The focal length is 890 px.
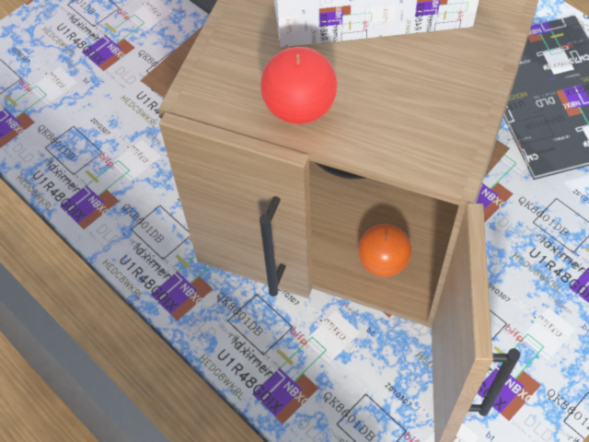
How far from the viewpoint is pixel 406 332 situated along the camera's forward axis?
1.020m

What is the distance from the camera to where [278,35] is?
33.91 inches

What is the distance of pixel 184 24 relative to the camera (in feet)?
4.112

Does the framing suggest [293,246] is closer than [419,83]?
No

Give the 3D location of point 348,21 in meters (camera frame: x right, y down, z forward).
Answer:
(0.051, -0.187, 0.832)

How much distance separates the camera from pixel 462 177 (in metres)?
0.778

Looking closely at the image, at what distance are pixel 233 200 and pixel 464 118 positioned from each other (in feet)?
0.800

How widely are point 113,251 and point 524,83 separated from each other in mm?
577

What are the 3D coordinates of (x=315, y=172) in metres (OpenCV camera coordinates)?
(0.026, -0.061, 1.114)

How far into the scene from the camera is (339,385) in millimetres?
992

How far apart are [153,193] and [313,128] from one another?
0.372m

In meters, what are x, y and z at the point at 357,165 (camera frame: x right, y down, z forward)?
(0.056, -0.049, 0.787)

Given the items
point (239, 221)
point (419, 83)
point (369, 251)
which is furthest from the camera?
point (369, 251)

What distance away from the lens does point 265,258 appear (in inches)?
35.35

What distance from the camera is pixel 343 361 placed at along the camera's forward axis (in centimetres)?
100.5

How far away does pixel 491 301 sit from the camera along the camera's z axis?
1.036m

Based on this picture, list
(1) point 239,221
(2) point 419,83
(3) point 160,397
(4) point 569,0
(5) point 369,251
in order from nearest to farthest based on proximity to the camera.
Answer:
(2) point 419,83 < (1) point 239,221 < (5) point 369,251 < (3) point 160,397 < (4) point 569,0

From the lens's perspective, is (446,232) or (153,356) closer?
(446,232)

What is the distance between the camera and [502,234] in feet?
3.536

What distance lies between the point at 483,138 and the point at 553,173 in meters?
0.357

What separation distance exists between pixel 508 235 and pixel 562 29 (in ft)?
1.085

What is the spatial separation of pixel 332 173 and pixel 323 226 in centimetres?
6.6

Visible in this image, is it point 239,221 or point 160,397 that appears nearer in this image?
point 239,221
